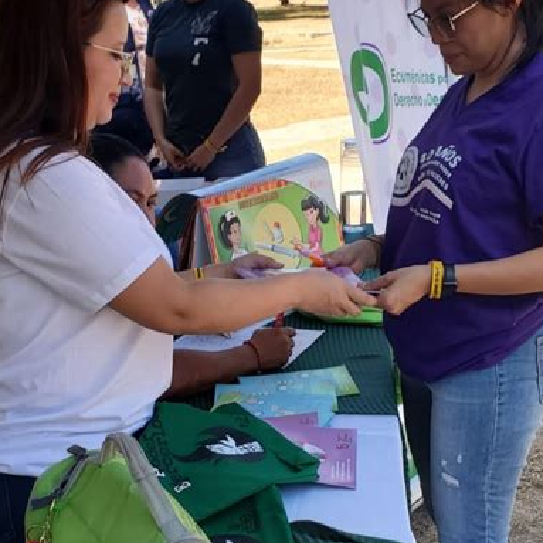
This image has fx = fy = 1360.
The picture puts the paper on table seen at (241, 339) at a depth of 7.6 ft.
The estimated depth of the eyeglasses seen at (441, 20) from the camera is 6.3 ft.
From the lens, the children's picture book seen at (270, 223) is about 8.3 ft away.
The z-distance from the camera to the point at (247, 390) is 6.9 ft.
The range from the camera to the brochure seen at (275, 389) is 6.9 ft.
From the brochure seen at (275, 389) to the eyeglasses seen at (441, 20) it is 2.0 ft.
